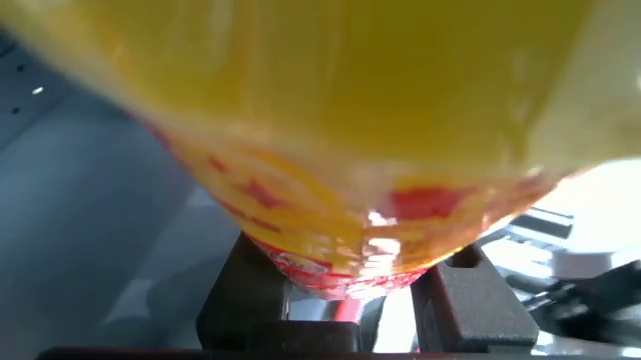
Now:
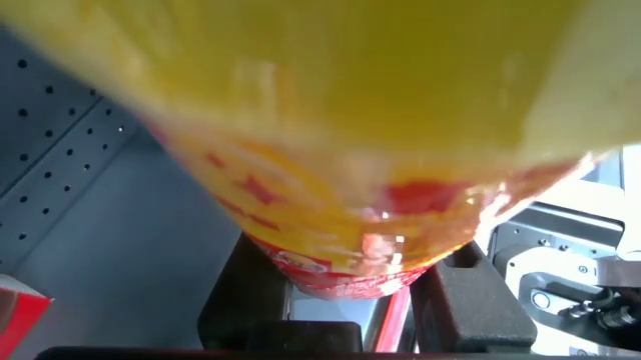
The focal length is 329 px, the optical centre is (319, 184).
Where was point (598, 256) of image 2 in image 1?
[553, 249]
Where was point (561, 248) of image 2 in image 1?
[519, 240]
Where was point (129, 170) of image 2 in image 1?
[47, 136]
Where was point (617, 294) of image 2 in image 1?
[572, 285]
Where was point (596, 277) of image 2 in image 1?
[551, 268]
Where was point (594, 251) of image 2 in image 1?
[550, 244]
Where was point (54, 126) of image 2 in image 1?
out of view
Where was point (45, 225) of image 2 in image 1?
out of view
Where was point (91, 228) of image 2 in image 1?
out of view
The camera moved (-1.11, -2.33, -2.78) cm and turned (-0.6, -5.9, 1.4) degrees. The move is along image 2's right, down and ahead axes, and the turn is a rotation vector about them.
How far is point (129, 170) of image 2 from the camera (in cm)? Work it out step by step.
Match in image 1: (47, 136)
Lens distortion: small
With the camera's turn undone = (47, 136) rotated by (0.6, 5.9, -1.4) degrees = (98, 142)
Shift in x = 98 - 129 = -31 px
Pixels from centre = 98 - 319 = -221 px
Depth = (focal length * move right - pixels from centre * move ahead) / shift = (329 * (-1.11) - (-221) * (-2.78)) / (-31) = (-365.19 - 614.38) / (-31) = -979.57 / (-31) = 31.6 cm
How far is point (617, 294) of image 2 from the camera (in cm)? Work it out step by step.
Match in image 1: (572, 285)
Lens distortion: small
With the camera's turn undone = (572, 285) rotated by (0.6, 5.9, -1.4) degrees = (632, 283)
Shift in x = 632 - 617 = 15 px
Pixels from centre = 632 - 319 = 313 px
Depth = (focal length * move right - pixels from centre * move ahead) / shift = (329 * (-1.11) - 313 * (-2.78)) / 15 = (-365.19 - (-870.14)) / 15 = 504.95 / 15 = 33.7 cm
